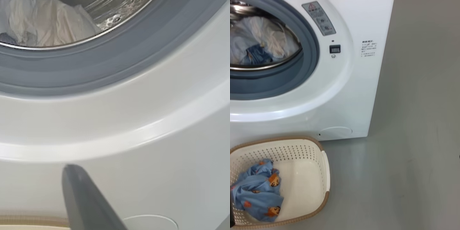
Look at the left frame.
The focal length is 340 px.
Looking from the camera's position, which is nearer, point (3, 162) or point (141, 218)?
point (3, 162)

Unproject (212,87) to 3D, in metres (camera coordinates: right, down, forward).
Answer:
(0.087, -0.026, 0.367)

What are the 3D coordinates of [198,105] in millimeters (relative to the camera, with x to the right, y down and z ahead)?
(77, -9, 374)

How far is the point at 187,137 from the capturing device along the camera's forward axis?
1.288 ft

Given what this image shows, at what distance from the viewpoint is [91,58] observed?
1.082 feet

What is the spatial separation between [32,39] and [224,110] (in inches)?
10.15

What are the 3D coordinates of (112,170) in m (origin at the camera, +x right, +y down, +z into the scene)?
(-0.005, 0.063, 0.405)

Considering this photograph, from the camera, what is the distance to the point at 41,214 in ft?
1.424

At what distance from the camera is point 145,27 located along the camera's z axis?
0.327 meters

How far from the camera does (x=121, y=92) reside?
357 mm

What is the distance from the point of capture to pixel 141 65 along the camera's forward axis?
33.9cm

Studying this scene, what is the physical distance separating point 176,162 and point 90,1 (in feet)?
1.116

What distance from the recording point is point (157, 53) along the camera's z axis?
0.335 metres

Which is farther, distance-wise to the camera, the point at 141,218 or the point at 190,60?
the point at 141,218

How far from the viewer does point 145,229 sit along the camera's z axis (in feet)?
1.656

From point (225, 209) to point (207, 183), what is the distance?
70 millimetres

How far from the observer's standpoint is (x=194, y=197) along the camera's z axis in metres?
0.471

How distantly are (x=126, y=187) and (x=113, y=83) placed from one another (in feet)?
0.467

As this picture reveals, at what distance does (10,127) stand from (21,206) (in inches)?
4.80

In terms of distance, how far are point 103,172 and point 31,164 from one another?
8.3 centimetres
